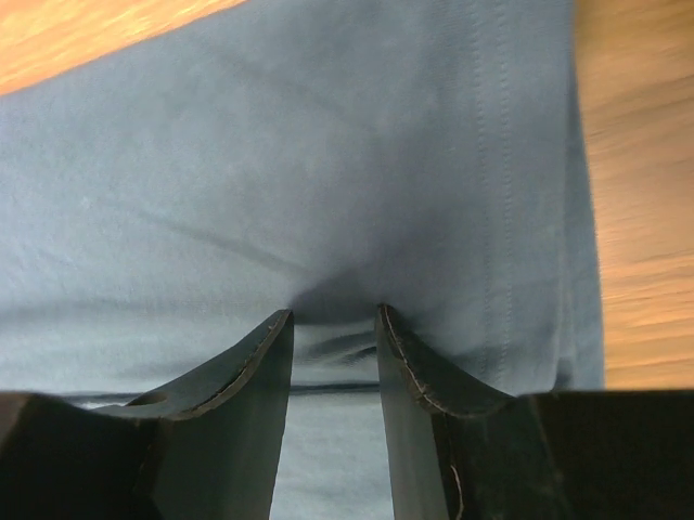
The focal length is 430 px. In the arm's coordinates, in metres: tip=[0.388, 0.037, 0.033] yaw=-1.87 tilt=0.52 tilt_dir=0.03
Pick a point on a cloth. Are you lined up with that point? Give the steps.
Cloth: pixel (323, 159)
Going straight down, the gripper lands at: (339, 305)
Gap right in the image ≈ -0.003 m
Gap up in the image ≈ 0.054 m
Image right, in the arm's axes = (cos(yaw), sin(yaw)) = (cos(-1.87), sin(-1.87)) = (-0.295, -0.956)
Image up, in the arm's axes = (-sin(yaw), cos(yaw)) = (0.956, -0.295)
Move = gap right × image right + gap up × image up = -0.003 × (-0.295, -0.956) + 0.054 × (0.956, -0.295) = (0.053, -0.013) m
Target = tip + move = (0.388, 0.037) + (0.053, -0.013) = (0.441, 0.024) m
Length of the move = √(0.053² + (-0.013)²) = 0.055 m
Lined up (within 0.02 m)? 0.055 ≥ 0.02, so no
